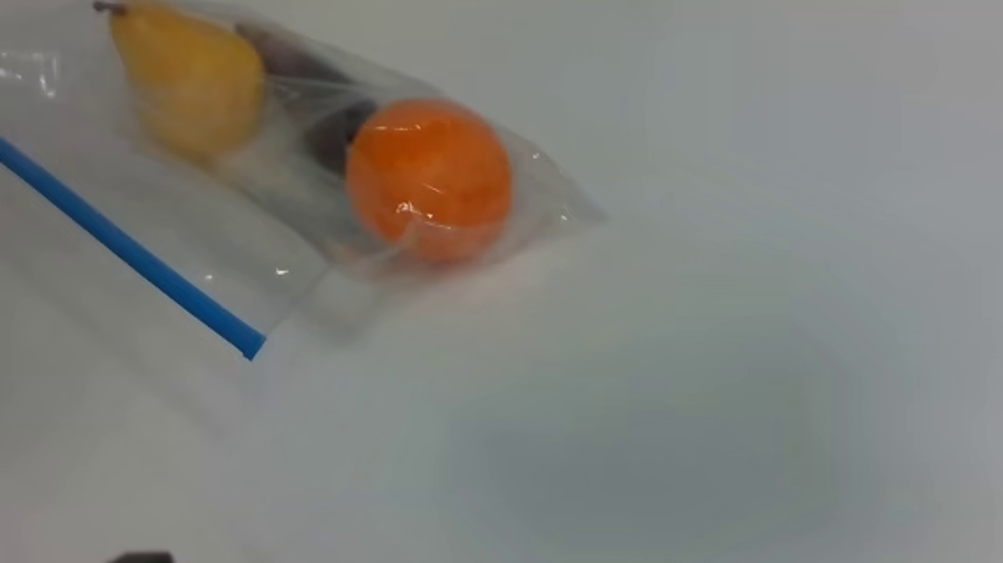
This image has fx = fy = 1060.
Q: After flipping this image so left swaps with right, is the bag at [300, 153] on the right or left?
A: Right
Q: Which way does the bag at [300, 153] travel if it's shoved inward, toward the photo's middle, left or right?
A: Right
